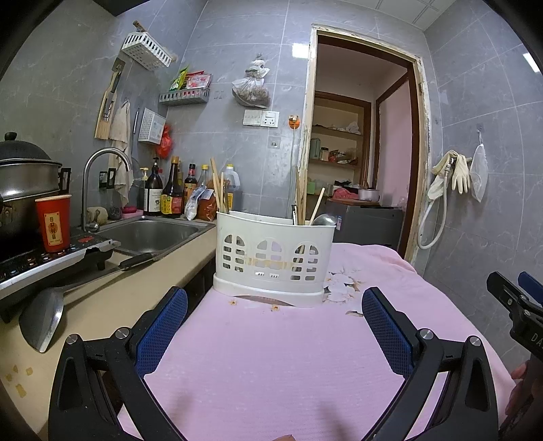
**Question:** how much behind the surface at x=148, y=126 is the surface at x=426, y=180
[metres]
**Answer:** 0.179 m

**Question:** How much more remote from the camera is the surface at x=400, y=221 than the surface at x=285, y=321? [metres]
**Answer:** 1.096 m

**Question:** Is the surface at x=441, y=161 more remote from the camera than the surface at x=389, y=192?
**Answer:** No

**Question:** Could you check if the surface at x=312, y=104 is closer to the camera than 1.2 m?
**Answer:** Yes

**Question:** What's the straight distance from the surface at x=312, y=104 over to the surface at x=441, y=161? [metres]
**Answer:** 0.748 m

